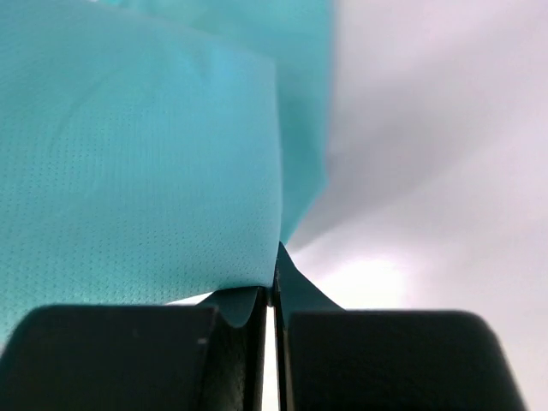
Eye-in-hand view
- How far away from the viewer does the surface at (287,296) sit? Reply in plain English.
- 0.08 m from the camera.
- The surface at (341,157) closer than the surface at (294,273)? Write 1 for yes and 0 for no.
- 0
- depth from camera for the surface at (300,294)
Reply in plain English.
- Approximately 0.08 m.
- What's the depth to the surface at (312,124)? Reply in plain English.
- It's 0.24 m away.
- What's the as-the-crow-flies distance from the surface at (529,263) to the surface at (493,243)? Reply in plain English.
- The distance is about 0.03 m.
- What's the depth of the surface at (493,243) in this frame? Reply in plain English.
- 0.23 m or so.
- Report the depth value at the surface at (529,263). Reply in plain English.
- About 0.23 m from the camera.
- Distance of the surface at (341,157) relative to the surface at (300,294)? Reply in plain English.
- Just about 0.17 m.
